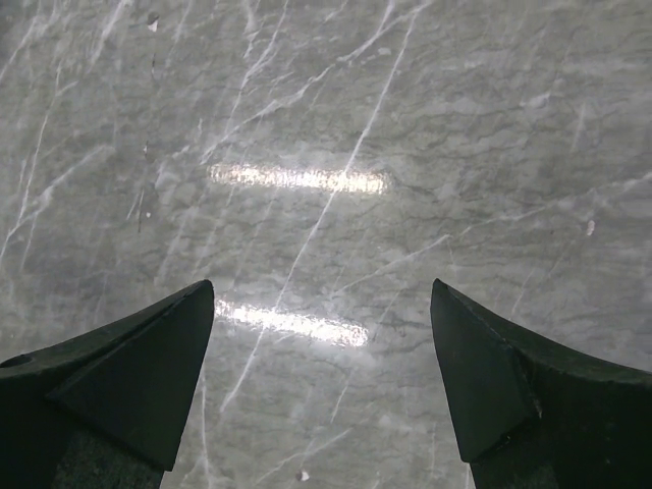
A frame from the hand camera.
Question: Straight-line distance, point [459, 381] to point [304, 183]? In m, please.
Answer: approx. 0.208 m

Question: For this image, determine the depth of point [555, 443]. In m, please.
Answer: approx. 0.065 m

Question: Report the depth value at point [122, 467]. In m, please.
Answer: approx. 0.088 m

